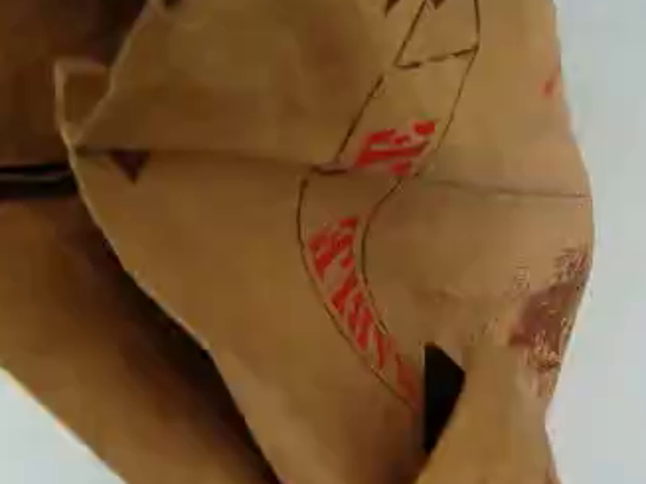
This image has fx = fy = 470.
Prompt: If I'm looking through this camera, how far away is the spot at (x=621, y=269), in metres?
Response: 0.856

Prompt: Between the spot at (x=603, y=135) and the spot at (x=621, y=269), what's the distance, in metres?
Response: 0.335

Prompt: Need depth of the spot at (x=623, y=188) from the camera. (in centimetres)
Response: 93.4

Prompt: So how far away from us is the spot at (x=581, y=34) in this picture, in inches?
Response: 45.0

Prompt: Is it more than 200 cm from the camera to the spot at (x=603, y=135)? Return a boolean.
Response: False

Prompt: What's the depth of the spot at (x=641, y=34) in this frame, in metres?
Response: 1.111

